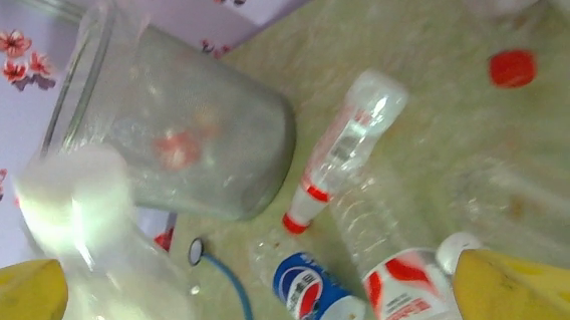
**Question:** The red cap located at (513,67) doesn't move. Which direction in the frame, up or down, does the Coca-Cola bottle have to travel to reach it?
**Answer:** Down.

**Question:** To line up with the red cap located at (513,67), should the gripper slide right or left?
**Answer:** Right.

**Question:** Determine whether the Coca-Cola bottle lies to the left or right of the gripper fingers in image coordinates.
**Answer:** Right.

